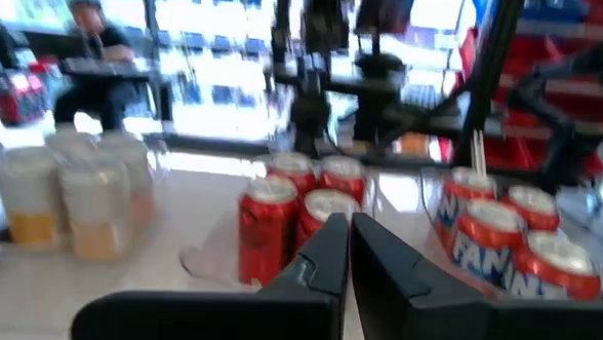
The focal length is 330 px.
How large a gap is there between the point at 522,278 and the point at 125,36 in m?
2.86

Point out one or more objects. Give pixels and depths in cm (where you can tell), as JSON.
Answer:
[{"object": "silver cans", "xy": [73, 188], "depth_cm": 35.4}, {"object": "seated person", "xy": [103, 39]}]

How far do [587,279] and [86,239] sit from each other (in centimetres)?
49.8

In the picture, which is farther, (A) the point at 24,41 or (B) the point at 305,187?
(A) the point at 24,41

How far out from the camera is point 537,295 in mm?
287

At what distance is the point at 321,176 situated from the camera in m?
0.40

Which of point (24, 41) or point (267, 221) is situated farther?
point (24, 41)

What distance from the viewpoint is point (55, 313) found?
0.33 meters

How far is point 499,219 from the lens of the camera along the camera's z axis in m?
0.33

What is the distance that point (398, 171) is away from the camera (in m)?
0.76

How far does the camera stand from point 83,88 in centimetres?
211.1

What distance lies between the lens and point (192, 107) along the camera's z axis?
306.7 centimetres

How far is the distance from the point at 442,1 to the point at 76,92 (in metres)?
2.71

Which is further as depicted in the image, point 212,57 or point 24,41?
point 212,57

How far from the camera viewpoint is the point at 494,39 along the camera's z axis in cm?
63.3

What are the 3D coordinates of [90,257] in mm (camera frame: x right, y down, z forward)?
(-249, 103, 393)

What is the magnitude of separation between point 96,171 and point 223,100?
3.00 m

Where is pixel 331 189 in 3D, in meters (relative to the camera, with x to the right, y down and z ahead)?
(0.036, 0.023, 0.393)
